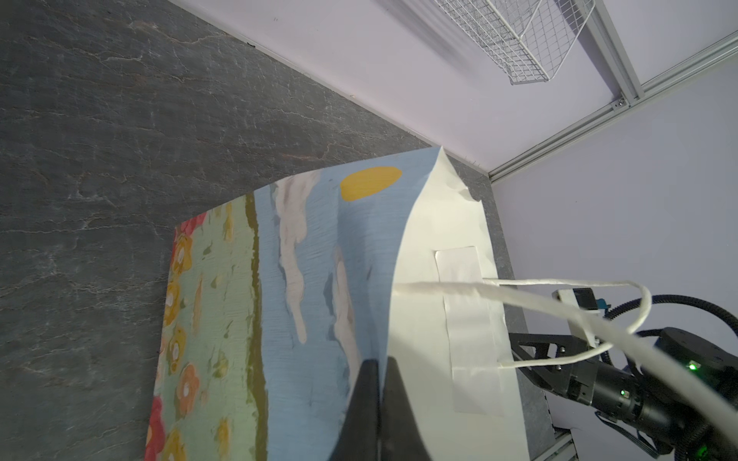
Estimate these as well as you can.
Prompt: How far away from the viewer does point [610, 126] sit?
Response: Its depth is about 69.4cm.

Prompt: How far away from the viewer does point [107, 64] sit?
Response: Its depth is about 31.4cm.

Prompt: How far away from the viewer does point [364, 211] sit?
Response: Its depth is about 11.5cm.

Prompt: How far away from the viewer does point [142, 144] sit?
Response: Its depth is about 30.9cm.

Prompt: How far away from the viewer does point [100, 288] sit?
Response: Its depth is about 24.9cm.

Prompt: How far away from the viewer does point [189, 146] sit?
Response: Its depth is about 34.0cm.

